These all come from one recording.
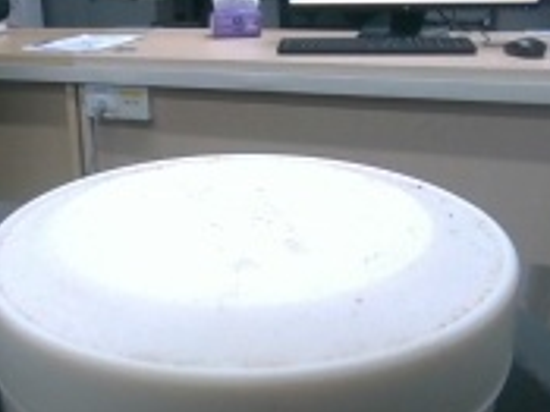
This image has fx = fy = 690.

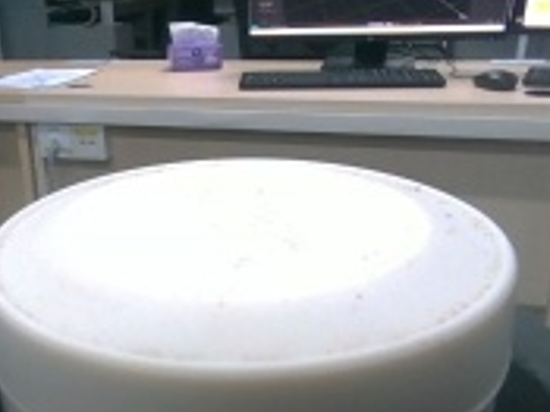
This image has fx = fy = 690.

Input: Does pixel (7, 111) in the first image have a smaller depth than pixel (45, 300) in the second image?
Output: no
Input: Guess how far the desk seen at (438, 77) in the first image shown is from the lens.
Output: 1.37 meters
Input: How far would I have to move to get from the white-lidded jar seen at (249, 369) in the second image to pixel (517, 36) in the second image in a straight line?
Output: 1.65 meters
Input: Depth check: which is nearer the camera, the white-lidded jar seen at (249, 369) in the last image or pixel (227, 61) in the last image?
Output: the white-lidded jar seen at (249, 369) in the last image
